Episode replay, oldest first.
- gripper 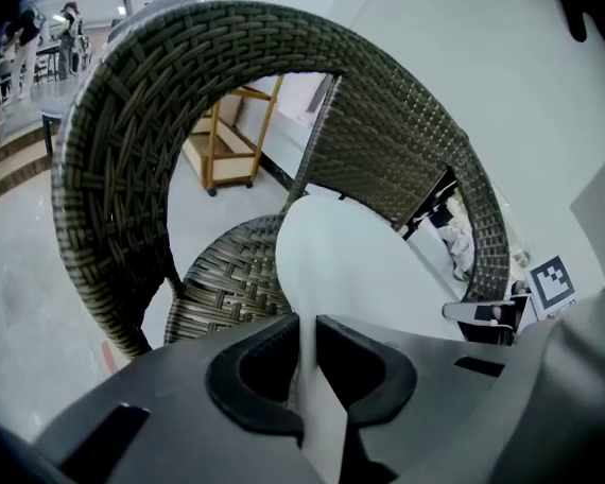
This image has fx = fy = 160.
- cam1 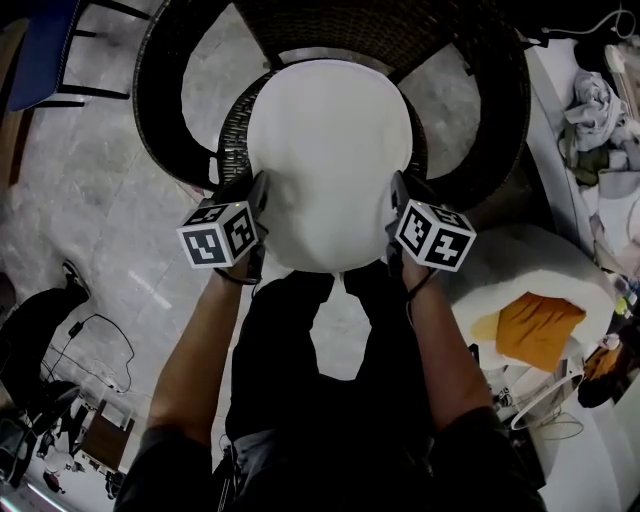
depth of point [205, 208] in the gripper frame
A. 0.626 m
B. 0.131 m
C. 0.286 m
A
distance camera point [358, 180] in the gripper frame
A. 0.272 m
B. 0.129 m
A
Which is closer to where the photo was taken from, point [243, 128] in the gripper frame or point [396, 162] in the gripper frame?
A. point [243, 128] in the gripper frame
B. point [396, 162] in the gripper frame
B
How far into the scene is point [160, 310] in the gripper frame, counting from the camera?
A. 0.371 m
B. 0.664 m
A
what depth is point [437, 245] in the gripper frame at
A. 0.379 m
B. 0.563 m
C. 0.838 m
B
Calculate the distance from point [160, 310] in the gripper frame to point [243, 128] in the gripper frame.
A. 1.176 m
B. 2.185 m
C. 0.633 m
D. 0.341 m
A
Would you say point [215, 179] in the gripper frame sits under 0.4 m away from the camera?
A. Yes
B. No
B
